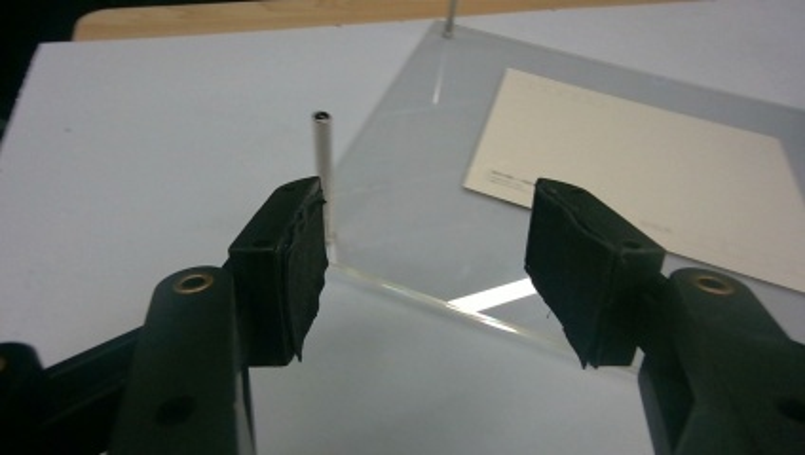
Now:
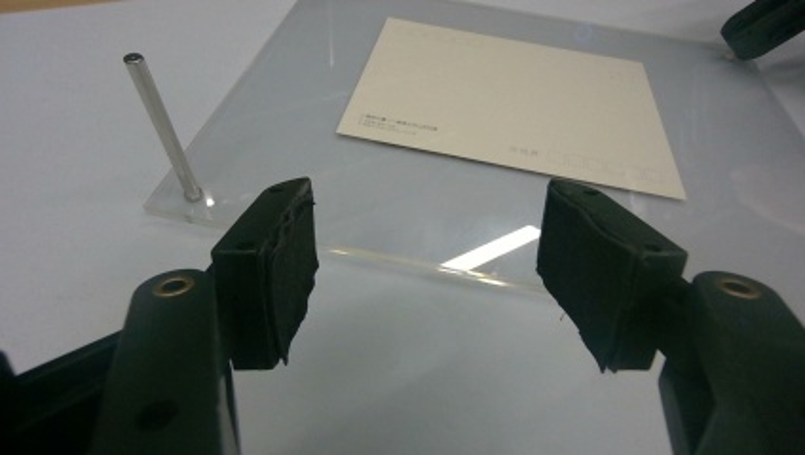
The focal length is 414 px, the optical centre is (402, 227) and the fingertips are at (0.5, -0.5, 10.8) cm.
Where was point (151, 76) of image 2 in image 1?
[331, 136]
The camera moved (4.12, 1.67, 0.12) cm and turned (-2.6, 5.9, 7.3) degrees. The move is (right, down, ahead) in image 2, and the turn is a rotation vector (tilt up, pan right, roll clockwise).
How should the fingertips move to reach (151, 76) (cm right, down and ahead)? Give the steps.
Match in image 1: (331, 136)
Lens distortion: small
Without the rotation = (331, 136) rotated by (2.6, -5.9, -7.3) degrees = (273, 127)
Parallax in x = 273 - 151 = 122 px
Pixels from centre = 273 - 402 = -129 px
Depth = (focal length × move right - pixels from centre × move ahead) / parallax = (414 × 4.12 - (-129) × 0.12) / 122 = (1705.68 - (-15.48)) / 122 = 1721.16 / 122 = 14.1 cm
Right of the camera ≈ -8.6 cm
Down from the camera ≈ -5.3 cm
Offset = (right, down, depth) - fingertips = (-8.6, -5.3, 14.1) - (0.5, -0.5, 10.8) = (-9.1, -4.8, 3.3) cm
If I closed now, would that point be between the fingertips? no
